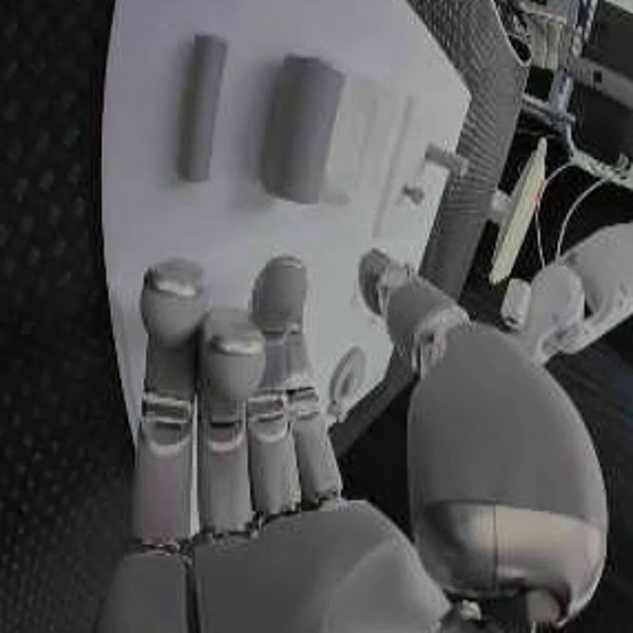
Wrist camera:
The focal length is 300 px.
Which is the more distant of the blocks at (299, 129) and the point at (350, 328)?
Answer:
point at (350, 328)
What distance separates the point at (470, 107) from the blocks at (299, 129)? In m, please. A rough figure will do.
Answer:
0.33
I want to know how far the point at (392, 69) is from the camera. In m, please. A rough figure will do.
Answer:
0.20
Who is nearer to the camera, the point at (470, 107) or the point at (191, 107)?
Answer:
point at (191, 107)
Range to the point at (607, 410)? In m, please. A rough figure will do.
Answer:
1.25
What's the camera's distance to the point at (98, 169)? In m, please. A rough figure will do.
Answer:
0.10
